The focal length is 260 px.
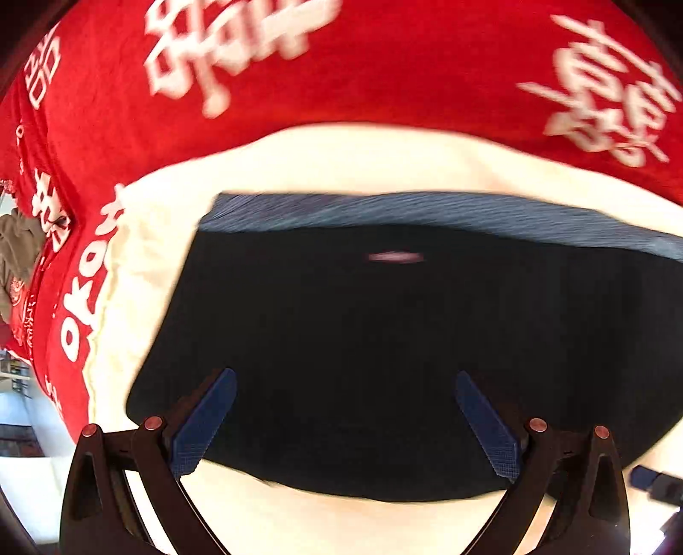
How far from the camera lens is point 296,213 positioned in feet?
0.579

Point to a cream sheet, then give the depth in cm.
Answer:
(341, 158), 18.1 cm

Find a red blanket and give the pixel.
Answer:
(383, 63)

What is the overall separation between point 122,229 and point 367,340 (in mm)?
318

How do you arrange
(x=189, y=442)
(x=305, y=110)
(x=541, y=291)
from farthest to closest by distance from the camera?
(x=305, y=110), (x=541, y=291), (x=189, y=442)

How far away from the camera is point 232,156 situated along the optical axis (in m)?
0.201

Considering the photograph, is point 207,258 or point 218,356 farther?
point 207,258

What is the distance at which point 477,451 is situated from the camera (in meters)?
0.106

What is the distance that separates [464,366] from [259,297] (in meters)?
0.129

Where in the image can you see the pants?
[383, 342]

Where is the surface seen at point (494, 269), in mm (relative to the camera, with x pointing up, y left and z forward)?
(13, -94, 146)

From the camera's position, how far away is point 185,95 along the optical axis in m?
0.153

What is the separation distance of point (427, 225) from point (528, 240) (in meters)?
0.075

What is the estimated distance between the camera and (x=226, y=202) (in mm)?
188

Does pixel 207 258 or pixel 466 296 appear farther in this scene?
pixel 207 258

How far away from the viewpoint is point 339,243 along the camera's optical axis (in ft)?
0.552

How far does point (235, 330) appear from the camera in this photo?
0.156 meters

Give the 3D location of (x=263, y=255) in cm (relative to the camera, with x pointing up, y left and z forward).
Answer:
(2.4, 5.5, 17.5)

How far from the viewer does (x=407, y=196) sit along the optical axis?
0.163 metres

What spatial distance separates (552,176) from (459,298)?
0.460 feet
